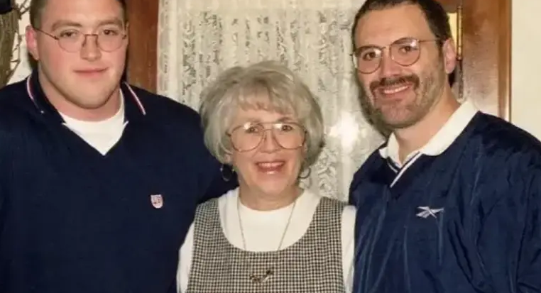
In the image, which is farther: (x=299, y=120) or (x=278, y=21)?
(x=278, y=21)

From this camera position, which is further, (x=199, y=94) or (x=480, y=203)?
(x=199, y=94)

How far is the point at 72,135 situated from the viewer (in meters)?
1.79

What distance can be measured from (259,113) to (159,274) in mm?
442

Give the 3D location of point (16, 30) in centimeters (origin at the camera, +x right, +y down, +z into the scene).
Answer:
(-77, -35, 251)

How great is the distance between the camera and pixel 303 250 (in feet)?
6.27

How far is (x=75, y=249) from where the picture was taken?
1734 millimetres

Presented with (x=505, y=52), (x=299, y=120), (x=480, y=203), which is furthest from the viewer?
(x=505, y=52)

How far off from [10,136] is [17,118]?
0.16ft

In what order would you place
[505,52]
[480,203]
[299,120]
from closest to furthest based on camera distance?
[480,203] → [299,120] → [505,52]

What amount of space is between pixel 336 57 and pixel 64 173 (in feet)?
3.43

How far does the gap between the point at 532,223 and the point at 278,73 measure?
0.72m

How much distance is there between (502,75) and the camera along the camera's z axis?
2491mm

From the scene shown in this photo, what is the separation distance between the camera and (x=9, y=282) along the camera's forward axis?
1729 mm

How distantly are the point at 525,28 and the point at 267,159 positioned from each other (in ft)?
3.37

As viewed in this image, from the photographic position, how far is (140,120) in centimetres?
192

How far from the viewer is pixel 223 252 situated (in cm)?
194

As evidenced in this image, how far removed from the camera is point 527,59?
250 cm

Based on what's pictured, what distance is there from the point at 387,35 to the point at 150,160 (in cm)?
59

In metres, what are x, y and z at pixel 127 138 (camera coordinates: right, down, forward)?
(-0.32, -0.02, 1.85)

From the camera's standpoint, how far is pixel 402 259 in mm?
1745

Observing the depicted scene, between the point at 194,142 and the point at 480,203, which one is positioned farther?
the point at 194,142

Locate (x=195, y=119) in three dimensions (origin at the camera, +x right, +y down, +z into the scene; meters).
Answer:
(-0.19, -0.07, 2.06)
